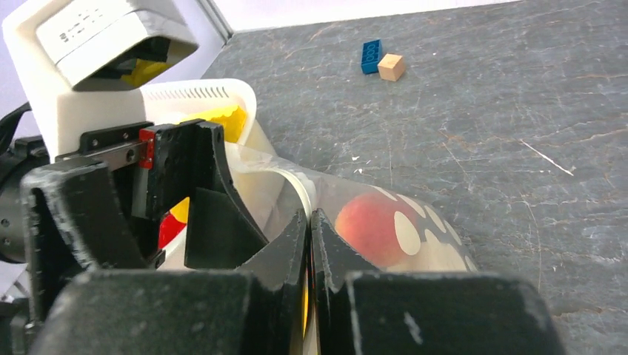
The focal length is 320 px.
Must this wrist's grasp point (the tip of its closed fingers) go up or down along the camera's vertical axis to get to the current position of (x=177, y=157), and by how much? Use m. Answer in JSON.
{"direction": "up", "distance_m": 0.029}

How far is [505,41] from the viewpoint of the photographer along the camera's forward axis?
1.589ft

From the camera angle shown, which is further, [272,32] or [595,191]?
[272,32]

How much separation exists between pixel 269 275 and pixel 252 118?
317 millimetres

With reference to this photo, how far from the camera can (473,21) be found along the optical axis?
0.534 metres

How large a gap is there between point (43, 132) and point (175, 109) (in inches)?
16.61

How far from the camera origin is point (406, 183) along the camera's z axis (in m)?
0.414

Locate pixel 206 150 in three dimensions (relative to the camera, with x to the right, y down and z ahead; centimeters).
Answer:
(-6.5, -1.7, 19.5)

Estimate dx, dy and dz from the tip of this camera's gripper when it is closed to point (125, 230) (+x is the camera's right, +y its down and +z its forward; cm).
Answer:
(-6.4, 0.2, -3.7)

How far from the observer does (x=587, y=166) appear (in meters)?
0.342

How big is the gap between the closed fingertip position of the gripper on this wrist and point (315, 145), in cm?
37.2

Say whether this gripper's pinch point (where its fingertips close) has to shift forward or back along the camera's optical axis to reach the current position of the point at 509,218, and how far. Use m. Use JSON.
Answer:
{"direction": "forward", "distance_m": 0.194}

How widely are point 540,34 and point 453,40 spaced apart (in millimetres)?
120

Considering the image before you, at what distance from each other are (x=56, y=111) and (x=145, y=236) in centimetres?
8.5

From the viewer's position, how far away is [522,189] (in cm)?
35.5

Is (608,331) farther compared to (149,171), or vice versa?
(608,331)

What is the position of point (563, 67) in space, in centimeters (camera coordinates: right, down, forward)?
(33.3, -14.8, 42.1)

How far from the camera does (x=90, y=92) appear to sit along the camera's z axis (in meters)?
0.129

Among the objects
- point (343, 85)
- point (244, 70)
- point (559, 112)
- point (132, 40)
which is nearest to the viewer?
point (132, 40)

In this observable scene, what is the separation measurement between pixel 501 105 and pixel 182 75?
2.433 ft

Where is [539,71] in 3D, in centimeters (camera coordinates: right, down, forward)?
(30.9, -14.6, 43.1)

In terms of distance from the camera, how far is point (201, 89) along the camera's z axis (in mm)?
459

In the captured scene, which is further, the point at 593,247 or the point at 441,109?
the point at 441,109

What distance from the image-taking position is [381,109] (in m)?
0.503

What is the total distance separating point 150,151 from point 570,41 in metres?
0.550

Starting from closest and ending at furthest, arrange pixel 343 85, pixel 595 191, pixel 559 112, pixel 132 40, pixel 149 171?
pixel 132 40
pixel 149 171
pixel 595 191
pixel 559 112
pixel 343 85

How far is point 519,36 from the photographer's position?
0.478 m
